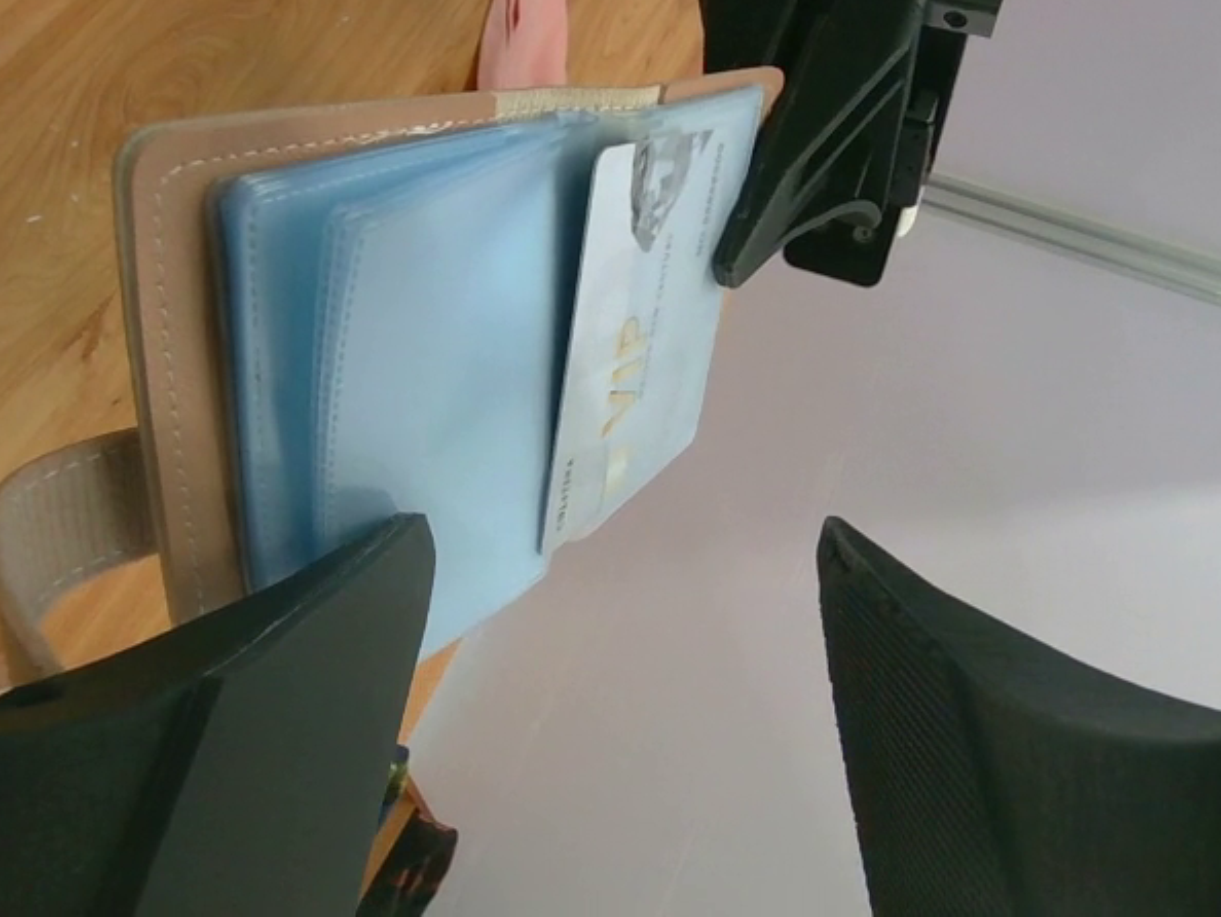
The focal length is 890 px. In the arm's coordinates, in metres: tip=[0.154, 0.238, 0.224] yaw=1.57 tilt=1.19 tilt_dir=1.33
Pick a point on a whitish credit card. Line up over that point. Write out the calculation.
Whitish credit card: at (667, 181)
Going straight down, the gripper lands at: (475, 479)
Error right in the image ≈ 0.067 m
Error up in the image ≈ 0.010 m
Image right, in the arm's axes = (cos(yaw), sin(yaw)) = (cos(1.57), sin(1.57)) = (0.001, 1.000)
Image up, in the arm's axes = (-sin(yaw), cos(yaw)) = (-1.000, 0.001)
Move = error right · image right + error up · image up = 0.067 · (0.001, 1.000) + 0.010 · (-1.000, 0.001) = (-0.010, 0.067) m
New position = tip + move = (0.154, 0.238) + (-0.010, 0.067) = (0.144, 0.305) m
Length of the move = √((-0.010)² + 0.067²) = 0.068 m
Lined up already (within 0.02 m)? 0.068 ≥ 0.02, so no
